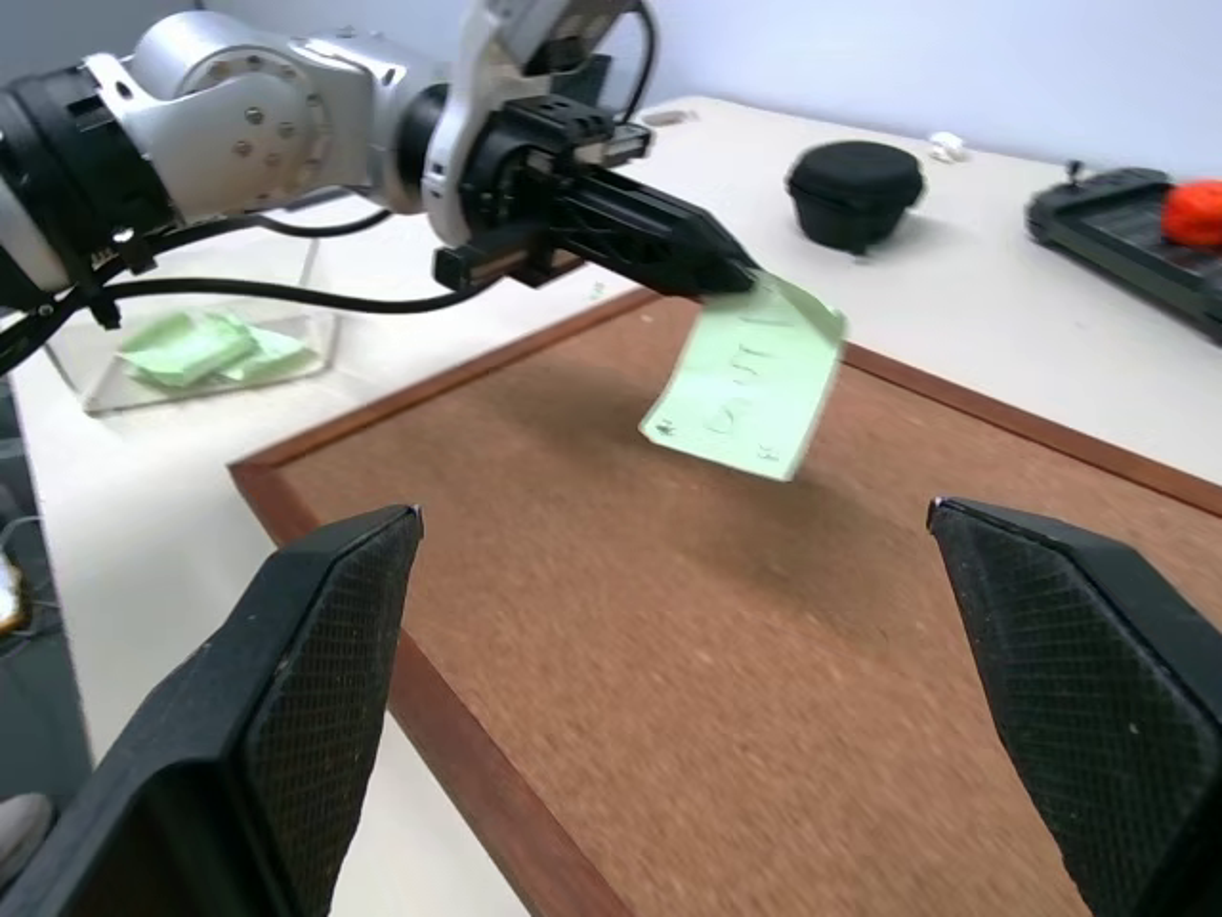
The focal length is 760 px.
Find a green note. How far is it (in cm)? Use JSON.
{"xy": [745, 396], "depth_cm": 24.9}
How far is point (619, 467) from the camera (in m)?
0.335
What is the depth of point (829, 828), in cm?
20.0
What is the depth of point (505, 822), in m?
0.207
